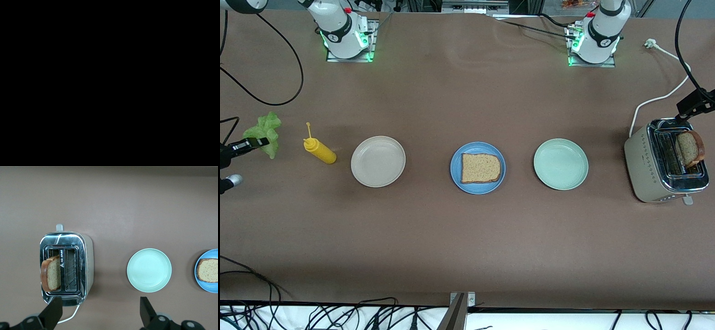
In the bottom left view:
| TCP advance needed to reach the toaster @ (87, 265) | 268 millimeters |
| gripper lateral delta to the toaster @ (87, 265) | Left 66 millimeters |
